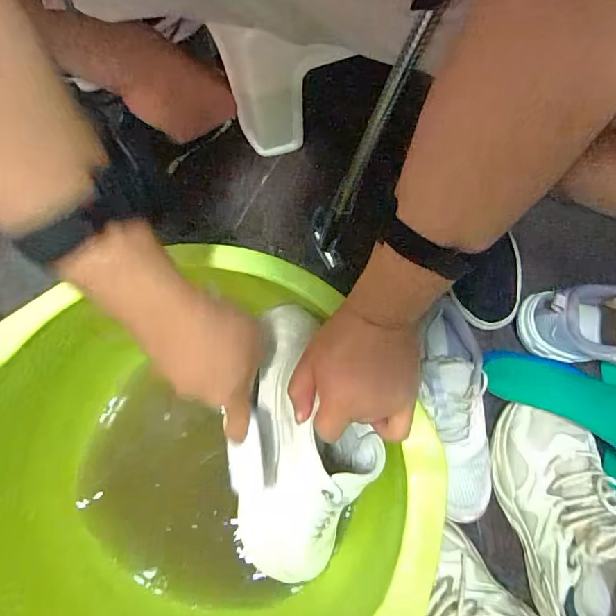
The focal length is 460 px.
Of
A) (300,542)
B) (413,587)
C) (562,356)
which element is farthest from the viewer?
(562,356)

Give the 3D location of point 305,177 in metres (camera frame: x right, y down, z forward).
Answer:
(0.002, -0.184, 0.638)

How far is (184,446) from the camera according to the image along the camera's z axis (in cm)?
61.3

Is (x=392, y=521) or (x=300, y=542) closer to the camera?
(x=392, y=521)

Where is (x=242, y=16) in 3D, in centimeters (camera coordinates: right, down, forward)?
(-4.8, -22.8, 35.5)

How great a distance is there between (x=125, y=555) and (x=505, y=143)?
0.54 metres

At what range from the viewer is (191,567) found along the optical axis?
0.54m

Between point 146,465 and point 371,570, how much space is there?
0.30m

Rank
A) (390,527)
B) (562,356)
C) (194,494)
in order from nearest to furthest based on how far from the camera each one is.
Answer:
1. (390,527)
2. (562,356)
3. (194,494)

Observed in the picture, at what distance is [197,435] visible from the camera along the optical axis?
625 mm

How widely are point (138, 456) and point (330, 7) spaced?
514 mm

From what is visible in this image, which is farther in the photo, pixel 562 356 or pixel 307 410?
pixel 562 356

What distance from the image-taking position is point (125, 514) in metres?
0.55

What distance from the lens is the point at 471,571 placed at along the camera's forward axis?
486 millimetres

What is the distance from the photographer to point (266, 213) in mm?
634

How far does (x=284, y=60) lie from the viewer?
470mm

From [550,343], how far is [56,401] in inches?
20.96

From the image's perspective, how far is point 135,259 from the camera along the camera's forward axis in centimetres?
27.6

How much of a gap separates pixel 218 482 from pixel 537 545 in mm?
376

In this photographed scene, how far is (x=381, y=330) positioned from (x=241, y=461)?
7.18 inches

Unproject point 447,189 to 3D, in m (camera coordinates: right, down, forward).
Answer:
(0.081, -0.068, 0.255)

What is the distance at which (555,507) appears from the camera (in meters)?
0.47

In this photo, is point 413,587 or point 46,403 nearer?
point 413,587
